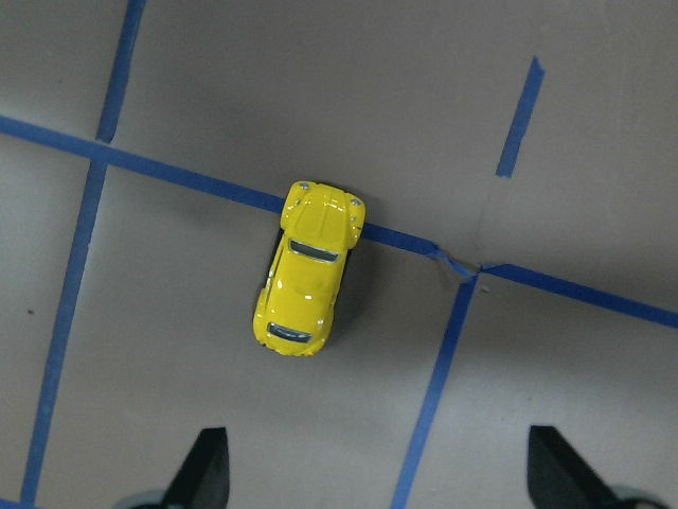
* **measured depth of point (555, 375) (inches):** 13.0
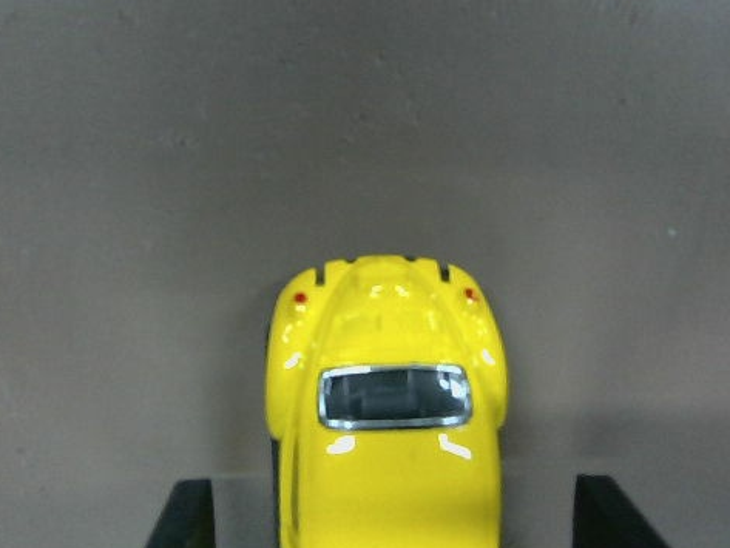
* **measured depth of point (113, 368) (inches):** 6.0
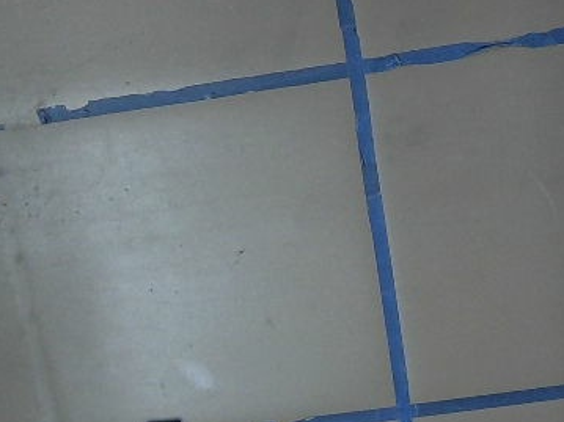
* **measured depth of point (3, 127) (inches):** 19.5
